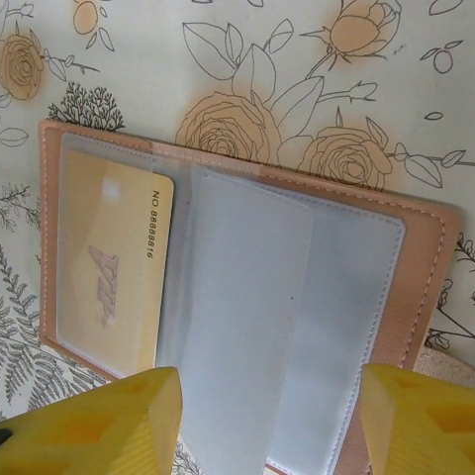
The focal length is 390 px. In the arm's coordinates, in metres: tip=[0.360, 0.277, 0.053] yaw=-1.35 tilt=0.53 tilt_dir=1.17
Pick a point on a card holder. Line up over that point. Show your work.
Card holder: at (301, 279)
Where the gripper would land: (310, 339)
Gap right in the image ≈ -0.003 m
Gap up in the image ≈ 0.019 m
Image right, in the arm's axes = (cos(yaw), sin(yaw)) = (cos(-1.35), sin(-1.35)) = (0.219, -0.976)
Image up, in the arm's axes = (-sin(yaw), cos(yaw)) = (0.976, 0.219)
Move = gap right · image right + gap up · image up = -0.003 · (0.219, -0.976) + 0.019 · (0.976, 0.219) = (0.018, 0.007) m
New position = tip + move = (0.360, 0.277) + (0.018, 0.007) = (0.378, 0.284) m
Length of the move = √(0.018² + 0.007²) = 0.019 m
Lined up to begin with (within 0.02 m)? 0.019 < 0.02, so yes
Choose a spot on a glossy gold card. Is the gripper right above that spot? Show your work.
Glossy gold card: at (115, 207)
Where the gripper would land: (310, 339)
Gap right in the image ≈ -0.082 m
Gap up in the image ≈ 0.040 m
Image right, in the arm's axes = (cos(yaw), sin(yaw)) = (cos(-1.35), sin(-1.35)) = (0.219, -0.976)
Image up, in the arm's axes = (-sin(yaw), cos(yaw)) = (0.976, 0.219)
Move = gap right · image right + gap up · image up = -0.082 · (0.219, -0.976) + 0.040 · (0.976, 0.219) = (0.021, 0.089) m
New position = tip + move = (0.360, 0.277) + (0.021, 0.089) = (0.381, 0.366) m
Length of the move = √(0.021² + 0.089²) = 0.091 m
Lined up (within 0.02 m)? 0.091 ≥ 0.02, so no
